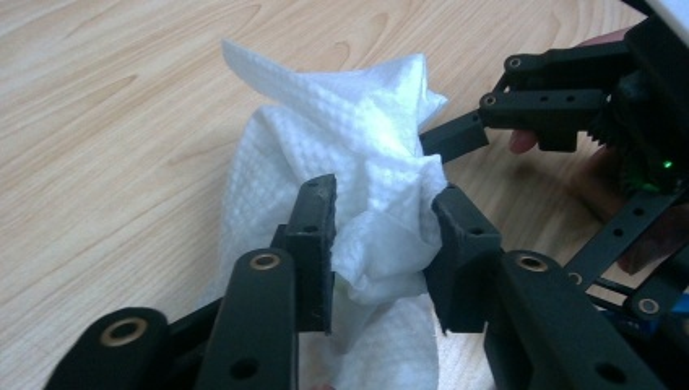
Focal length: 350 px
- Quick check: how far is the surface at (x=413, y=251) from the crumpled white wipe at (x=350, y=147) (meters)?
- 0.034 m
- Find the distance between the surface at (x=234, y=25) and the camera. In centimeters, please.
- 22.7 cm
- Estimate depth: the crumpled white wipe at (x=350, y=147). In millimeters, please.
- 101 mm
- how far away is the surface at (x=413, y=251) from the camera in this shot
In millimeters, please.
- 89 mm
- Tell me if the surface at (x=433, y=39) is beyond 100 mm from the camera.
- Yes
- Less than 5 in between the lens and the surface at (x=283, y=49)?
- No
